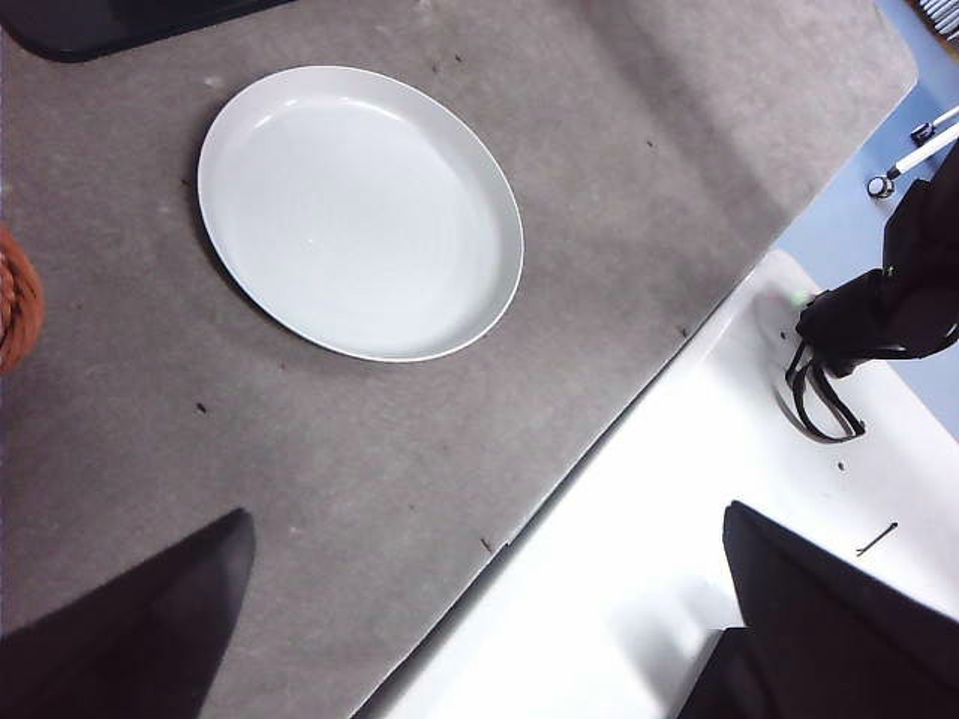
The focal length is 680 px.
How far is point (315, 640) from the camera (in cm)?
31.1
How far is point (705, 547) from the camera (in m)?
0.430
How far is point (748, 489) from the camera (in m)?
0.464
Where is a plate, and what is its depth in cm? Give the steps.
Location: (360, 208)
Endpoints: (216, 118), (506, 311)
Apparent size = √((506 − 216)² + (311 − 118)²) = 348 px
Real size ≈ 18.7 cm
Distance from the camera = focal length × real size / apparent size = 680 × 18.7 / 348 = 36.5 cm
